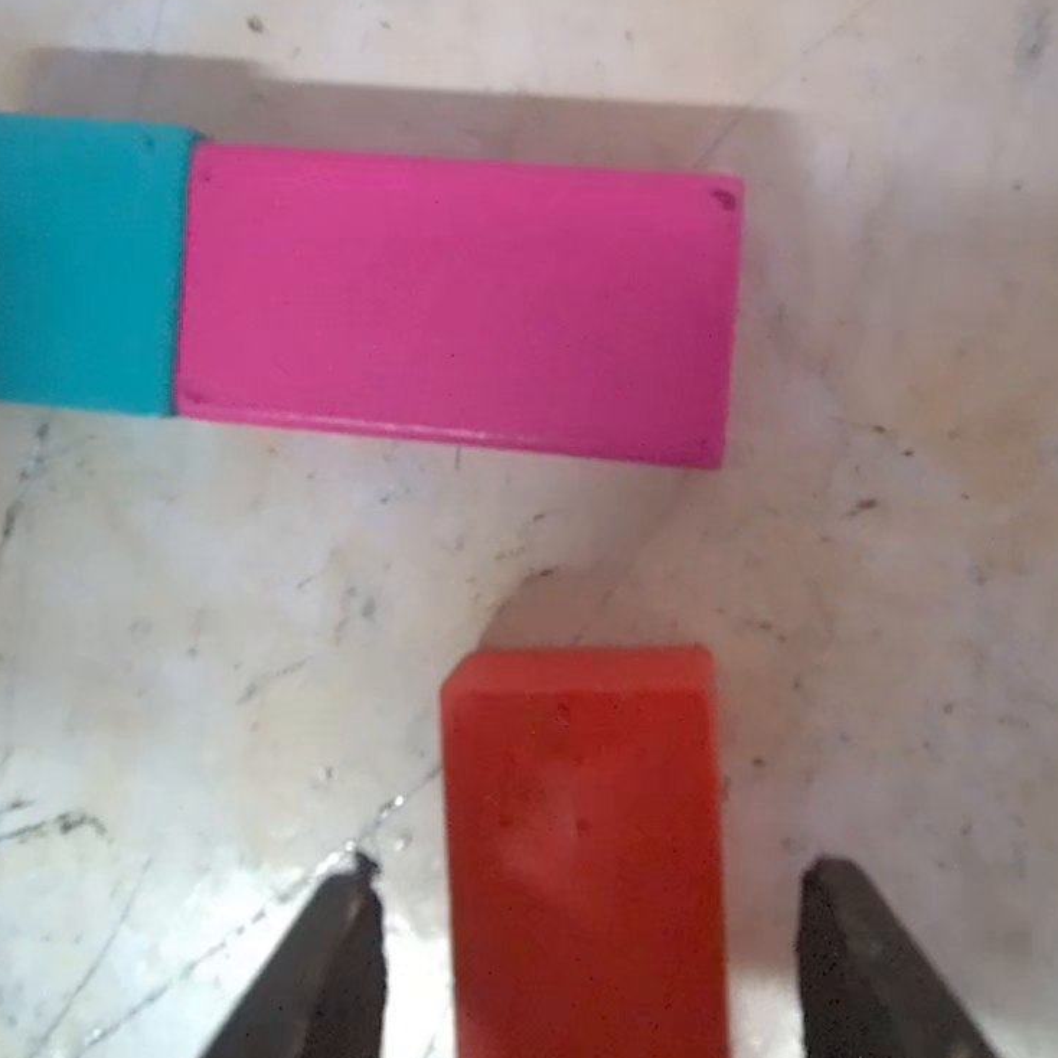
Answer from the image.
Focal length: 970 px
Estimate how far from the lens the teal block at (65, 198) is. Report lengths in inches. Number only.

4.2

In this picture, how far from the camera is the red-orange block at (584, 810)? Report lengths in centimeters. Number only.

10.2

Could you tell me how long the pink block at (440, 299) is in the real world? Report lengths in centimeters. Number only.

6.0

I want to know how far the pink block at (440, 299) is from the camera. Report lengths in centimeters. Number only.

10.3

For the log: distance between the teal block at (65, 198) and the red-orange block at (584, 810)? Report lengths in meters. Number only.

0.084

